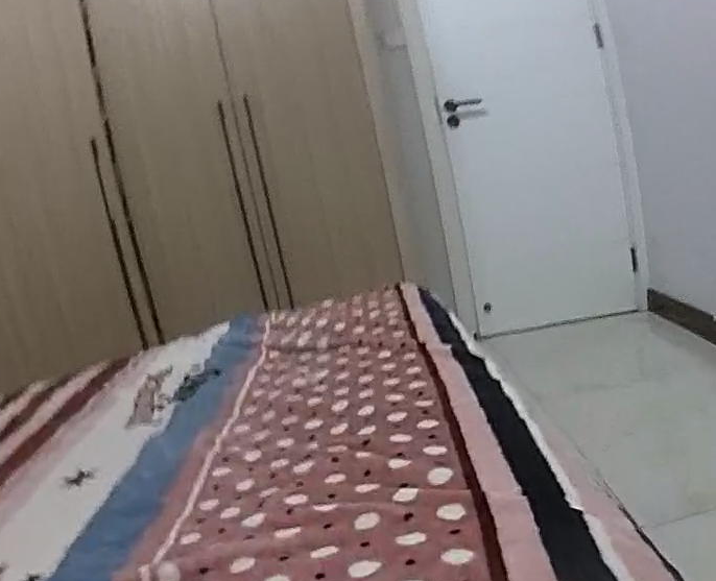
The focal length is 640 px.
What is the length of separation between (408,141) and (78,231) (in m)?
1.318

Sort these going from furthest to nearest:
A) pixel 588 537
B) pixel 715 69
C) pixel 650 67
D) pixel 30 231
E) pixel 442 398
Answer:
pixel 650 67 → pixel 30 231 → pixel 715 69 → pixel 442 398 → pixel 588 537

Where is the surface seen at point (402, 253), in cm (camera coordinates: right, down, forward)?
(14.2, -12.0, 208.8)

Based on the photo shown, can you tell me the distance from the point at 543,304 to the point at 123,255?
68.09 inches

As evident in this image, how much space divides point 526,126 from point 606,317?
0.916m

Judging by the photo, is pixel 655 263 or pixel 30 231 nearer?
pixel 30 231

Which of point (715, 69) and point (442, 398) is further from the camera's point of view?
point (715, 69)

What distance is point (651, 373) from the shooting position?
199.4cm

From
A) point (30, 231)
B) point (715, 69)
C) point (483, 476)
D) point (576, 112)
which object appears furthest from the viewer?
point (576, 112)

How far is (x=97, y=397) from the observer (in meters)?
1.043

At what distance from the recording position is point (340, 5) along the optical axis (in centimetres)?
194.7

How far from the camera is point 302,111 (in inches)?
78.67

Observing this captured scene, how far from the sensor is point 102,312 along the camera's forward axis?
2068mm

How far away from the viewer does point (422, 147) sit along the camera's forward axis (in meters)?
2.599

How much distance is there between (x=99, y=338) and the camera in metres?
2.083

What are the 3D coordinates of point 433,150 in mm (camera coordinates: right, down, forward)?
(302, -583, 2600)

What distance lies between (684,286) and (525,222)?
0.712 metres

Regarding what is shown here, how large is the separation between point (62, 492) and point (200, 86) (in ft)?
5.272

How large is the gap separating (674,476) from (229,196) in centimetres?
152.9

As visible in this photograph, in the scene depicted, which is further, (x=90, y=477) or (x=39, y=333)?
(x=39, y=333)

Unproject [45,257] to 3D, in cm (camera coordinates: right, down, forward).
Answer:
(-106.0, -16.0, 203.0)

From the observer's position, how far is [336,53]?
197.3 cm

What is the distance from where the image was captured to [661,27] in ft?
6.822
